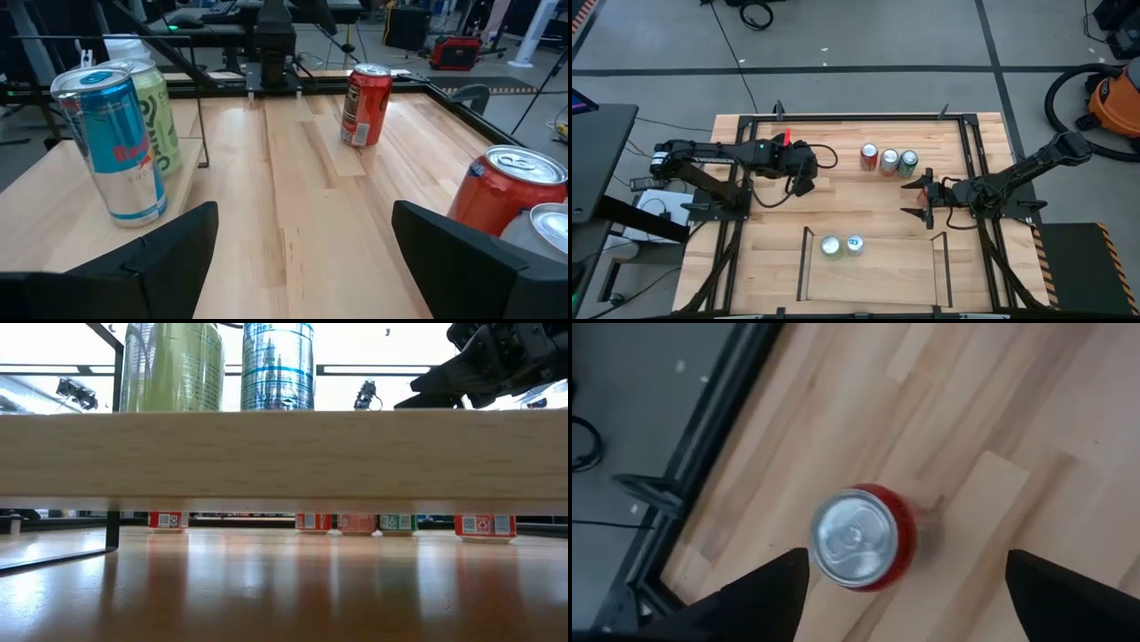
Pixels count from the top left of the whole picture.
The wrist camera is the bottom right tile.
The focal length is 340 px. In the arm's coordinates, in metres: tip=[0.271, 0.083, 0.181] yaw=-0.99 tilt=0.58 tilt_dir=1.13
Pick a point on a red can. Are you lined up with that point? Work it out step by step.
Red can: pixel (862, 537)
Spot straight below the gripper: (966, 558)
Gap right in the image ≈ -0.044 m
Gap up in the image ≈ 0.013 m
Image right, in the arm's axes = (cos(yaw), sin(yaw)) = (cos(-0.99), sin(-0.99)) = (0.549, -0.836)
Image up, in the arm's axes = (-sin(yaw), cos(yaw)) = (0.836, 0.549)
Move = gap right * image right + gap up * image up = -0.044 * (0.549, -0.836) + 0.013 * (0.836, 0.549) = (-0.013, 0.044) m
Target = tip + move = (0.271, 0.083) + (-0.013, 0.044) = (0.258, 0.127) m
Distance to move = sqrt((-0.013)^2 + 0.044^2) = 0.046 m
Lined up (within 0.02 m)? 0.046 >= 0.02, so no
